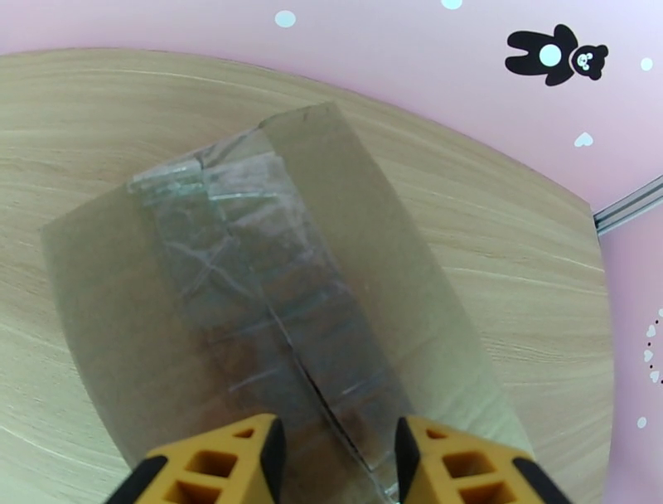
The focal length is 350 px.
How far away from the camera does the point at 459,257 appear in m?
0.360

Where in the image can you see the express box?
[349,249]

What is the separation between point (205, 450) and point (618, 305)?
2.448ft

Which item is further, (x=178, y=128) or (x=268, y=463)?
(x=178, y=128)

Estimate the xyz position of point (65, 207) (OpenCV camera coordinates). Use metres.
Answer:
(-0.237, -0.043, 0.227)

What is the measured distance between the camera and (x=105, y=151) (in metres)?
0.257

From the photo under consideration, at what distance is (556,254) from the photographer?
0.440 meters

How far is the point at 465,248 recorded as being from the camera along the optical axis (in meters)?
0.367

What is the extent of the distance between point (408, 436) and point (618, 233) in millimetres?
739

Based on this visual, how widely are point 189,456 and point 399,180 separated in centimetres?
34.1

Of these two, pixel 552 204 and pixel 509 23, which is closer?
pixel 509 23

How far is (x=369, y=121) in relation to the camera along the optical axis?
37.8 centimetres

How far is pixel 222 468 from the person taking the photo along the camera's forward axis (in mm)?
71

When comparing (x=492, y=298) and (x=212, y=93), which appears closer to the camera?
(x=212, y=93)

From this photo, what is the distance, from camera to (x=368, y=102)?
390mm

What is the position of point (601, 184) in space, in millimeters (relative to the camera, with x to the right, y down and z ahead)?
(497, -137, 490)

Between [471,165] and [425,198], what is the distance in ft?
0.368

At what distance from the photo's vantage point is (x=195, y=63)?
323 mm
